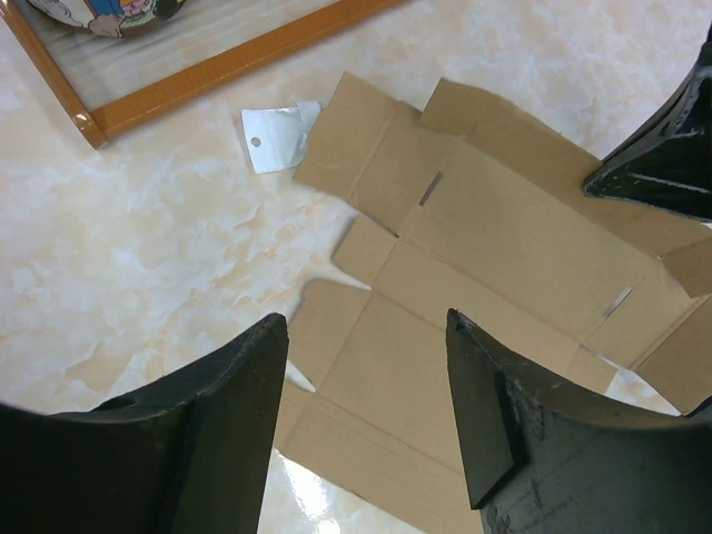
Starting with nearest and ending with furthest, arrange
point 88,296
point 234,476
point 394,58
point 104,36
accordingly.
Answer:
point 234,476 → point 88,296 → point 104,36 → point 394,58

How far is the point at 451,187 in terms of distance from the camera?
0.340 m

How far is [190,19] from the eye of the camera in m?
0.344

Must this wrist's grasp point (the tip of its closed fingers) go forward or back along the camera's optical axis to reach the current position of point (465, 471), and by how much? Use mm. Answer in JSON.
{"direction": "back", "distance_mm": 32}

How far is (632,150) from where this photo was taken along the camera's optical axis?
253 mm

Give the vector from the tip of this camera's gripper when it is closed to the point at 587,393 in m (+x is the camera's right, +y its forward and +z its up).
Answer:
(0.042, -0.067, -0.005)

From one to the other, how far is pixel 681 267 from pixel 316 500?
1.052ft

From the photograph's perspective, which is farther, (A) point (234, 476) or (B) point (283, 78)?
(B) point (283, 78)

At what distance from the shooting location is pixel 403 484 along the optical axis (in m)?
0.334

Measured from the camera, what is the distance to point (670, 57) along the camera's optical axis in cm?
46.8

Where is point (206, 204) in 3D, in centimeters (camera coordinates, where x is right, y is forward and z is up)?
(-11.8, 33.0, 4.8)

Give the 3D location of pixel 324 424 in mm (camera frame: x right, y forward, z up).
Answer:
(-28, 327, -118)

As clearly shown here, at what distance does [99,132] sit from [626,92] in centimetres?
48.6

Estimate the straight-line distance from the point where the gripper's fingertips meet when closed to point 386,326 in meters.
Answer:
0.202

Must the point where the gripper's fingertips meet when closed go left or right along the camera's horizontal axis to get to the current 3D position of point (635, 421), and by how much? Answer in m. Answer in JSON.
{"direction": "right", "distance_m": 0.037}

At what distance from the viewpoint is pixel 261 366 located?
0.113 m

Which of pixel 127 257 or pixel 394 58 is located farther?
pixel 394 58

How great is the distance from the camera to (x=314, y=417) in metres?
0.326

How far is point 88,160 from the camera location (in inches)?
12.40

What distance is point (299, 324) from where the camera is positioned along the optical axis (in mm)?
333

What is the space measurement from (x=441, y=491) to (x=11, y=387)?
12.36 inches

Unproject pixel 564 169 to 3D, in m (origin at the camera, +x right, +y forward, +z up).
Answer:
(0.141, 0.299, 0.068)

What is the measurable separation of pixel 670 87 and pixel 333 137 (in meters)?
0.388

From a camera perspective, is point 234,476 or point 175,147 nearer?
point 234,476

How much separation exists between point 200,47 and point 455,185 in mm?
230

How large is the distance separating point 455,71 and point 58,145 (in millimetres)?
332

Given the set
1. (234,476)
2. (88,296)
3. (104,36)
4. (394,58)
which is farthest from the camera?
(394,58)
